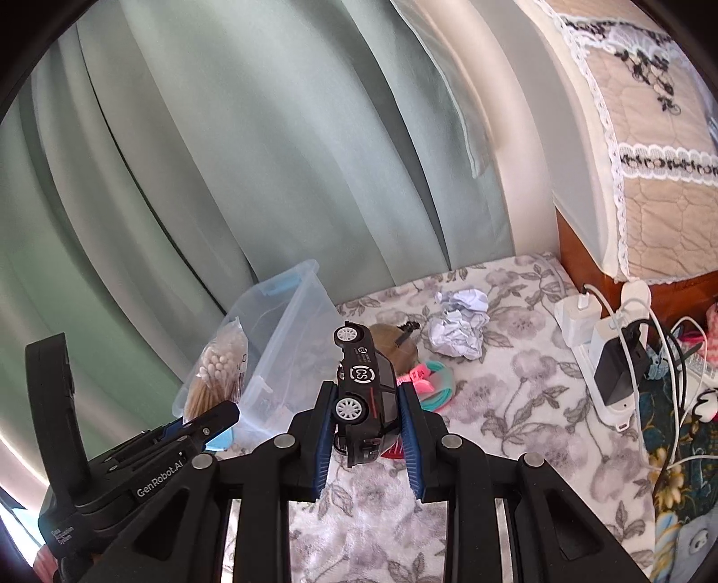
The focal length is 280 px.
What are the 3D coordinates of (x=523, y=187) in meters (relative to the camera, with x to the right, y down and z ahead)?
(0.267, -0.213, 0.365)

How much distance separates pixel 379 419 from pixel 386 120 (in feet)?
1.260

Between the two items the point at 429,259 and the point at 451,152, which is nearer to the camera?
the point at 451,152

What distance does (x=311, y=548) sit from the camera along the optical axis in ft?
0.787

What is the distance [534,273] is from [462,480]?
1.456 ft

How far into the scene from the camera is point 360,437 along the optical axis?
0.315 ft

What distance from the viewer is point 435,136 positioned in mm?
312

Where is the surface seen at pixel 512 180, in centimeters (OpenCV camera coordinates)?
(24.6, -22.2, 36.6)

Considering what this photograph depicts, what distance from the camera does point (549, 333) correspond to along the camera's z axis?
307 mm

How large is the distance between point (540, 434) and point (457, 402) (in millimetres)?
114

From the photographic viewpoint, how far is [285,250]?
0.489m

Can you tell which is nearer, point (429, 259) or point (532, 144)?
point (532, 144)

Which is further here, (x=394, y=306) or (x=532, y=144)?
(x=394, y=306)

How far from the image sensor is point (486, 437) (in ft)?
0.855

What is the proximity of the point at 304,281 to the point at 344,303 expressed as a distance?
204 millimetres

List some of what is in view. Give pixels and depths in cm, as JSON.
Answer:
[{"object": "swab bag", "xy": [220, 372], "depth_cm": 20.0}, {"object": "brown tape roll", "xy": [401, 350], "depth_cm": 35.0}, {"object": "floral cloth", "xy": [516, 404], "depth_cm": 26.9}, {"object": "pink roller", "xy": [420, 372], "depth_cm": 32.5}, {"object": "container", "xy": [287, 337], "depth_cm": 33.8}, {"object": "black toy car", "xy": [366, 386], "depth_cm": 11.0}]

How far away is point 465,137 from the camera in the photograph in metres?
0.268

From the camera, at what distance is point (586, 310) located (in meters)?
0.220
